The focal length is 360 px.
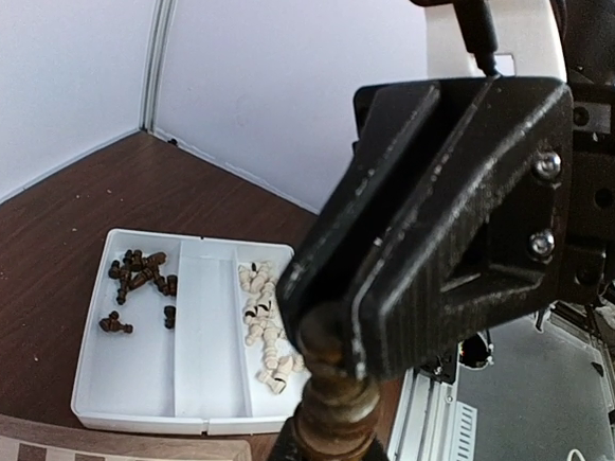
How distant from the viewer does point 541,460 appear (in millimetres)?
380

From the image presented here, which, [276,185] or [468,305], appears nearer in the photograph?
[468,305]

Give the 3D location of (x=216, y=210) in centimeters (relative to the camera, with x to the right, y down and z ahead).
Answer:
(-16.1, -3.6, 61.8)

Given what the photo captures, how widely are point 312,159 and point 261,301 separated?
352 millimetres

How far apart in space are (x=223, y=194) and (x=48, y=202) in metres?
0.33

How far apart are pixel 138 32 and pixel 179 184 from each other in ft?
1.18

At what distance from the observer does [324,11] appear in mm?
561

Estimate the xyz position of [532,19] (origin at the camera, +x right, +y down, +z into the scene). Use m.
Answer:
(0.070, -0.068, 0.084)

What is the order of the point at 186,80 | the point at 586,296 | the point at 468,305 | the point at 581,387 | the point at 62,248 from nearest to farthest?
the point at 468,305 → the point at 586,296 → the point at 62,248 → the point at 581,387 → the point at 186,80

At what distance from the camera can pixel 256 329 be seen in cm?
43.9

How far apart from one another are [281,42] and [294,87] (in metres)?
0.09

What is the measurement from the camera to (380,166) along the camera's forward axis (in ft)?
0.23

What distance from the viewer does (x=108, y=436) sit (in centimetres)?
26.9

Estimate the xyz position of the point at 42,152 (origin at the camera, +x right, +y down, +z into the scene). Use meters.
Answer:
(-0.501, -0.153, 0.539)

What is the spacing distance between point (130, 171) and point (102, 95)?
0.18m

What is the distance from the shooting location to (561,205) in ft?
0.25

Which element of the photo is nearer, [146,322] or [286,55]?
[146,322]

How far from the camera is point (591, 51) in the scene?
0.11 metres

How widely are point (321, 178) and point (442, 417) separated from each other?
50.6 centimetres

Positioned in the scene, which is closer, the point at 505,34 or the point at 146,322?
the point at 505,34

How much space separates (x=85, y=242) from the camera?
1.540 feet

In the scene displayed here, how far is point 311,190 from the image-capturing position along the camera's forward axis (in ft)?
2.48

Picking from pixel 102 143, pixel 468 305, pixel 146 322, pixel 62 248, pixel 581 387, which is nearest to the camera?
pixel 468 305
